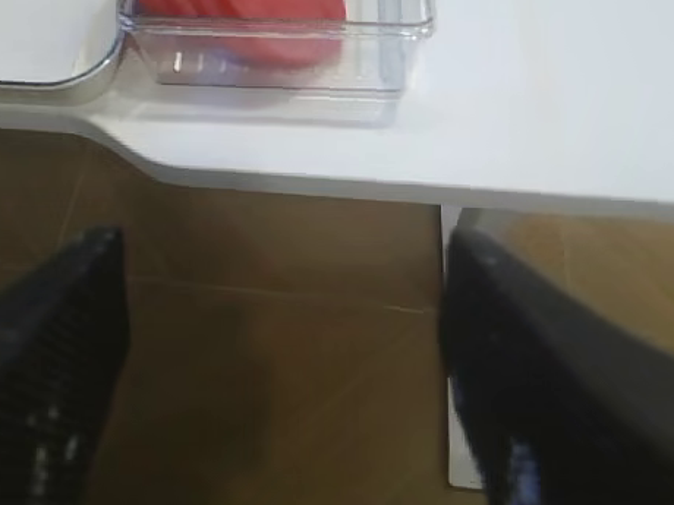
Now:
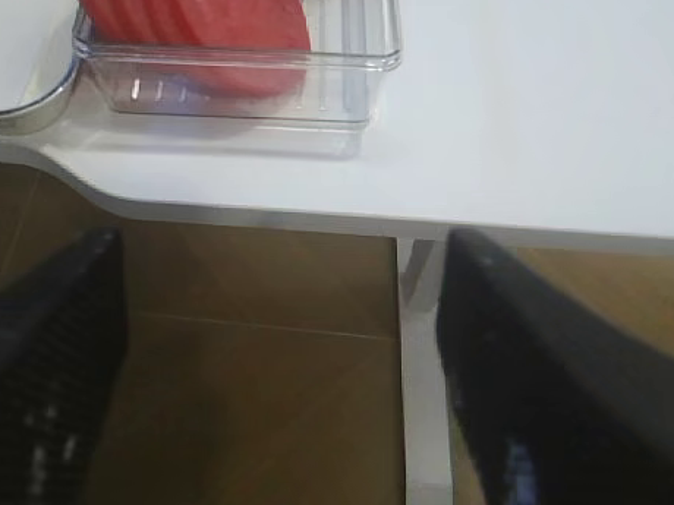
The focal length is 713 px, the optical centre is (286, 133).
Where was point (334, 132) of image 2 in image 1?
[370, 100]
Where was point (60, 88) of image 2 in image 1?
[107, 60]
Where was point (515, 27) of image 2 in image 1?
out of view
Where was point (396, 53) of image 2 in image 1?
[429, 21]
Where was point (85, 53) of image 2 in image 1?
[129, 27]
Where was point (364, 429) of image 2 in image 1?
[408, 395]
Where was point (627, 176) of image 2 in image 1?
[664, 140]
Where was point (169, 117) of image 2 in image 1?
[209, 88]
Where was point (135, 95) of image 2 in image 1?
[177, 67]
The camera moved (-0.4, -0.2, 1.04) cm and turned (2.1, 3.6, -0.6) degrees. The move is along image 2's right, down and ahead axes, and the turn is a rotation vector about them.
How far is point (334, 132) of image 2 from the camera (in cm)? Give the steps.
Match in image 1: (370, 100)
Lens distortion: small
Corrected for the turn = (370, 100) rotated by (-2.1, -3.6, 0.6) degrees = (325, 127)
Parallax in x = 325 - 334 = -9 px, too small to triangulate
Depth by eye: about 32.4 cm
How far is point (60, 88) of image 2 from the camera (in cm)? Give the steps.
Match in image 1: (107, 60)
Lens distortion: small
Corrected for the turn = (107, 60) rotated by (-2.1, -3.6, 0.6) degrees = (60, 83)
Parallax in y = 83 - 88 = -5 px, too small to triangulate
Depth by eye: about 30.1 cm
